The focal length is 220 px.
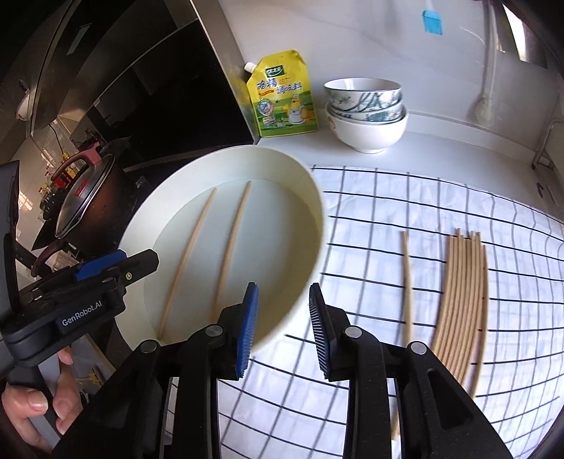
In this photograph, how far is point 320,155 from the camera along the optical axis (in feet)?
1.15

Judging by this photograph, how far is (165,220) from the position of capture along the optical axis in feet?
1.04

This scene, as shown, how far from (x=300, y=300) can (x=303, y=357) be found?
8.9cm

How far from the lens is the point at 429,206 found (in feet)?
0.78

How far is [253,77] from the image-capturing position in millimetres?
330

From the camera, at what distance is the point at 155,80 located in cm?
29.3

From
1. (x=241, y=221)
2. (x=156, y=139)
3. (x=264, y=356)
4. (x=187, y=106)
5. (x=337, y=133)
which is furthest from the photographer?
(x=156, y=139)

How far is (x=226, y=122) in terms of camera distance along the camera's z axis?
0.38 metres

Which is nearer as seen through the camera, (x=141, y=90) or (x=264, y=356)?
(x=264, y=356)

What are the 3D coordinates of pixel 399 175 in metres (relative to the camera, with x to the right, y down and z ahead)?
(0.159, -0.090, 0.258)

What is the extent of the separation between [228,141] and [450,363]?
524 millimetres

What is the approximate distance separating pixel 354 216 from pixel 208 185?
0.747 feet

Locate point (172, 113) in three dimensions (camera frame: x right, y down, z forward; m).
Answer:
(-0.242, -0.278, 0.371)

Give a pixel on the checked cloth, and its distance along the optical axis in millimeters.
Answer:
(388, 198), 259 millimeters

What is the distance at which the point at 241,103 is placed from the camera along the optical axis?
0.34 meters

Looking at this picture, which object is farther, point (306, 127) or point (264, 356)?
point (306, 127)

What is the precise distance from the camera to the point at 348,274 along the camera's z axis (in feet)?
0.76

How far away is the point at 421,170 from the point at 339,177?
14.4 centimetres
